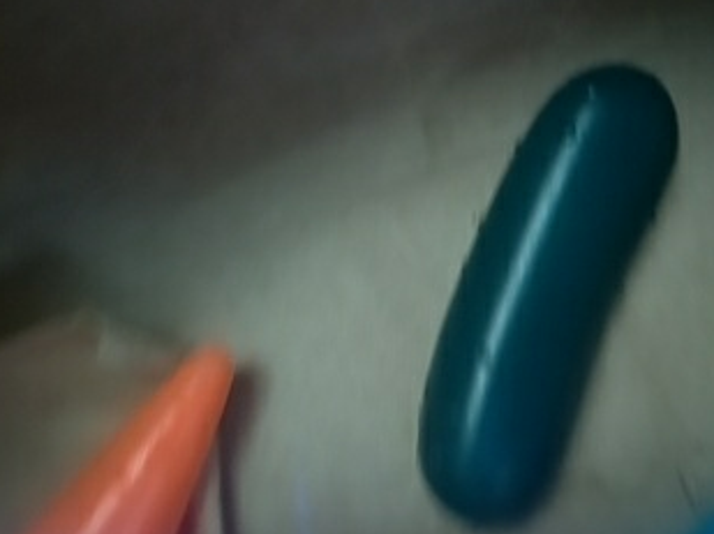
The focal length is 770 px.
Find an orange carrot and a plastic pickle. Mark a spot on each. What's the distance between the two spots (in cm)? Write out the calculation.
Orange carrot: pixel (137, 463), depth ≈ 12.2 cm
Plastic pickle: pixel (548, 294), depth ≈ 11.4 cm
Gap across the image ≈ 6.9 cm
Depth gap = 12.2 - 11.4 = 0.8 cm
Straight-line distance = √(gap across the image² + depth gap²) = √(6.9² + 0.8²) = 6.9 cm
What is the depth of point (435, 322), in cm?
12.9
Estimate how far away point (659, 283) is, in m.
0.125
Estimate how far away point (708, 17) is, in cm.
12.6
